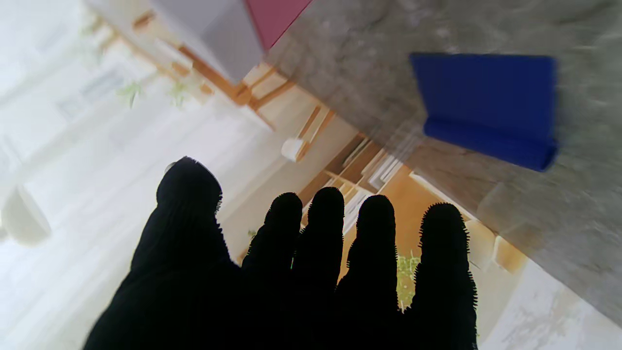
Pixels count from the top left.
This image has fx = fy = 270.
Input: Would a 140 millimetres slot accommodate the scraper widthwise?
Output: yes
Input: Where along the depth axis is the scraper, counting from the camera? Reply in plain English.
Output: The estimated depth of the scraper from the camera is 220 millimetres.
